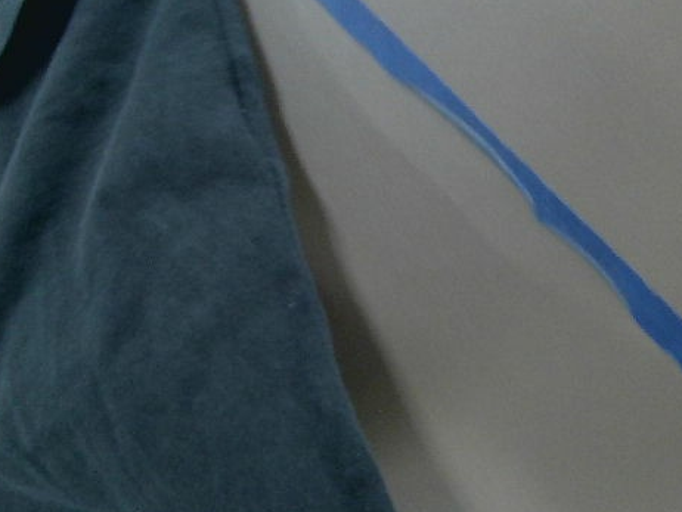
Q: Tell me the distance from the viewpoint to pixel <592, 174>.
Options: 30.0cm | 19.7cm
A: 19.7cm
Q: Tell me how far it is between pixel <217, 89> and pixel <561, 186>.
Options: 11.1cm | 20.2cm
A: 11.1cm
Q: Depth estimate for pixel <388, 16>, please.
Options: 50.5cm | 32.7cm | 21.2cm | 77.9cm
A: 21.2cm
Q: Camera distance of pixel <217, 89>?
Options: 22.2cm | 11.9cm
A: 22.2cm
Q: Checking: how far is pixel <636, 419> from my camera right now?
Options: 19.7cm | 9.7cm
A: 19.7cm
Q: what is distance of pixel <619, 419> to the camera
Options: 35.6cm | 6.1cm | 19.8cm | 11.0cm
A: 19.8cm
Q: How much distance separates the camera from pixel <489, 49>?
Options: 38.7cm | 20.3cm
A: 20.3cm
